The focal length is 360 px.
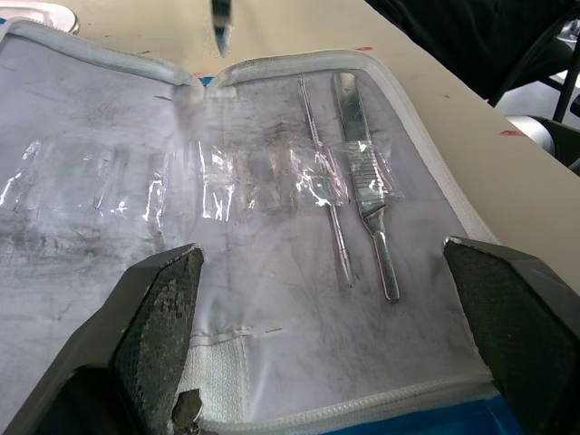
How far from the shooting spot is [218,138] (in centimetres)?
14.1

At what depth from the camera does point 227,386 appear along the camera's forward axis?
0.08 meters

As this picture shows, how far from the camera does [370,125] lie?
14.6 centimetres

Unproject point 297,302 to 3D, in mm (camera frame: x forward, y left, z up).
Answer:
(96, -1, -23)

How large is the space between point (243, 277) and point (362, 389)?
1.65 inches

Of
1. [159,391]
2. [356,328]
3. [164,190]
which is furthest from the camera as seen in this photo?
[164,190]

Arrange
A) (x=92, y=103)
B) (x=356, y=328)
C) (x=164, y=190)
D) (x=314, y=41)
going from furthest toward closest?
1. (x=314, y=41)
2. (x=92, y=103)
3. (x=164, y=190)
4. (x=356, y=328)

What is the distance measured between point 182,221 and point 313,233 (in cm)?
4.2

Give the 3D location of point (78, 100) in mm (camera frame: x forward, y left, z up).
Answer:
(140, 86, 46)

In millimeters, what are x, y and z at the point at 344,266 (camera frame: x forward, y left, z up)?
(103, -15, -15)

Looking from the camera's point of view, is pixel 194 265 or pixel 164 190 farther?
pixel 164 190

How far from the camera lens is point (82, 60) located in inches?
5.73

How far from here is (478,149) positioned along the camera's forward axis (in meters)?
0.14

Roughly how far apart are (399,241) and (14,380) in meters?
0.10

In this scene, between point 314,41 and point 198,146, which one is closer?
point 198,146

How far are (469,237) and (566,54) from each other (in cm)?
114.0

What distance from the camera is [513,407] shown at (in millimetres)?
71

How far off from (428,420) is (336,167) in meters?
0.08

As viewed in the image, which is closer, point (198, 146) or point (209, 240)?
point (209, 240)

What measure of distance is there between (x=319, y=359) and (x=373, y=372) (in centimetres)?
1.3

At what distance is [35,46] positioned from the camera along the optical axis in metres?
0.14

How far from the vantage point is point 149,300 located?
0.216 ft

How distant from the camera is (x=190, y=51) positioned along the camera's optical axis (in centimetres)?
22.0
